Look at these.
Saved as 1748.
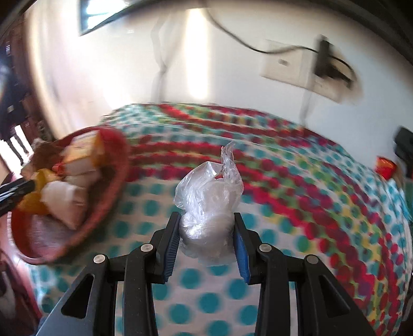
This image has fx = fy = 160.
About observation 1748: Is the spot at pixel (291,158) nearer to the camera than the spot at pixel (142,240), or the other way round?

The spot at pixel (142,240).

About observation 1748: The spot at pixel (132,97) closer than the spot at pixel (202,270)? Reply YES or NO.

NO.

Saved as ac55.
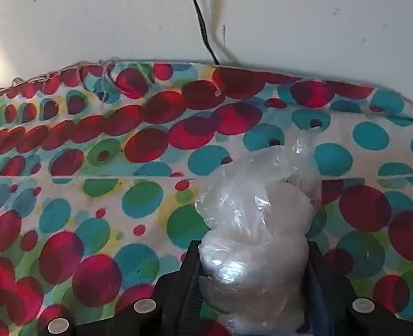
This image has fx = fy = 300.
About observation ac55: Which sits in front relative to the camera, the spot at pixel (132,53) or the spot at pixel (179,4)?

The spot at pixel (179,4).

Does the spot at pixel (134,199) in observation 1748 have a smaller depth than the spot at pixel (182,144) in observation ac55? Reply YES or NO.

NO.

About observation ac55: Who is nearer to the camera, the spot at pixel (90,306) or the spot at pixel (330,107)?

The spot at pixel (90,306).

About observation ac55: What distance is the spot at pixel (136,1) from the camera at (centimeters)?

About 17.0 centimeters.

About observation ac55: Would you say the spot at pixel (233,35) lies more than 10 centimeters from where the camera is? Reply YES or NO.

YES.

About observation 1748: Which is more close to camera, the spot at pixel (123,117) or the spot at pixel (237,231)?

The spot at pixel (237,231).

